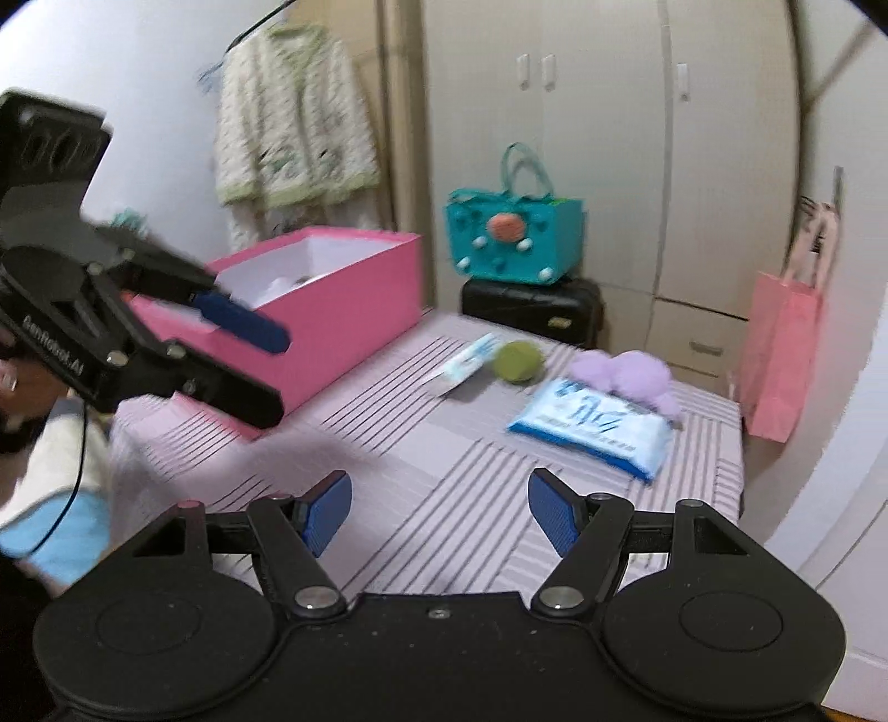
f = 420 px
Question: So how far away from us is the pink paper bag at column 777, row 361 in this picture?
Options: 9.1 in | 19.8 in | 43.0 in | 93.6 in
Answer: 19.8 in

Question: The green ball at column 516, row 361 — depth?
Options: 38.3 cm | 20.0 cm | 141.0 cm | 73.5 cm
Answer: 38.3 cm

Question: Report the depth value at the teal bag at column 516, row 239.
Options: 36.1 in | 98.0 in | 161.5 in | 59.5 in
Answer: 36.1 in

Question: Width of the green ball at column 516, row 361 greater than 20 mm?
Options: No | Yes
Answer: Yes

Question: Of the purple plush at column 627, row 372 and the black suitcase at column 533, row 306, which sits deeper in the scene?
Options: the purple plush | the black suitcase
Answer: the black suitcase

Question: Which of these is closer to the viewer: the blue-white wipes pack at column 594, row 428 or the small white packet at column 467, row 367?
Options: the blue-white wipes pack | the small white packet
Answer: the blue-white wipes pack

